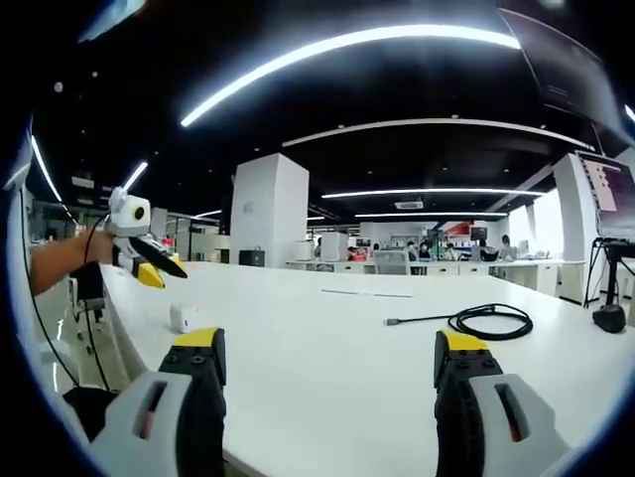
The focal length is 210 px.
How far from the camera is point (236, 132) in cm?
280.9

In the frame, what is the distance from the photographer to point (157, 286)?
8.53 inches

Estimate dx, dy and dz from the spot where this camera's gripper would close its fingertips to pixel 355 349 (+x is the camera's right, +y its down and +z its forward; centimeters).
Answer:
(2.3, 8.7, 12.2)

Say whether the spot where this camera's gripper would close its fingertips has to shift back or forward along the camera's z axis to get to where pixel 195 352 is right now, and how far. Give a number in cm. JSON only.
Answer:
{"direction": "back", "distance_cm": 5.6}

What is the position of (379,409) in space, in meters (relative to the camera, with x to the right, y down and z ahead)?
(0.040, 0.135, 0.124)

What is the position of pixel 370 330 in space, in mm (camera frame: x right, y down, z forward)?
(67, 146, 319)

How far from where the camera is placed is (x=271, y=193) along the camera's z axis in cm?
336.3

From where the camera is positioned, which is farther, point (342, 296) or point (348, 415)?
point (342, 296)

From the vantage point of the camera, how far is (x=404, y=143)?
125.36 inches

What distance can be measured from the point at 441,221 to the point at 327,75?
5082 millimetres

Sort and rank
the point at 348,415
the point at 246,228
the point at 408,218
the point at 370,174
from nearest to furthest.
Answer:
the point at 348,415 → the point at 246,228 → the point at 370,174 → the point at 408,218

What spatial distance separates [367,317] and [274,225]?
311.5 centimetres

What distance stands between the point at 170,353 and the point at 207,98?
2795mm

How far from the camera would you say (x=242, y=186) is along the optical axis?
3.63 m

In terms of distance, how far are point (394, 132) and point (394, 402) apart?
3514 mm

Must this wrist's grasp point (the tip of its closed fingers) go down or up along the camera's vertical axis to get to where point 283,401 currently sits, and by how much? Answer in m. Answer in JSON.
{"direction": "down", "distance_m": 0.079}

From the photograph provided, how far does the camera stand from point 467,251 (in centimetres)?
518.3

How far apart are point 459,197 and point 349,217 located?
3.17 m

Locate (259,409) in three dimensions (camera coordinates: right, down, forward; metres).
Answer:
(-0.056, 0.133, 0.119)

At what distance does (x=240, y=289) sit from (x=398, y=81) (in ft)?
8.63

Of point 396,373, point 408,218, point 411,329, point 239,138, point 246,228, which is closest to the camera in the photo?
point 396,373

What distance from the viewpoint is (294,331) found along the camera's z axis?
310 mm

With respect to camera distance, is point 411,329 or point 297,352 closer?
point 297,352

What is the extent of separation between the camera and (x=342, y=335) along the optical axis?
0.30 meters

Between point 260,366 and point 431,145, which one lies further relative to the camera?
point 431,145

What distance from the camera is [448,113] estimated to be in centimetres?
220.3

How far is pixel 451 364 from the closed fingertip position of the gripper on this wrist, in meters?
0.07
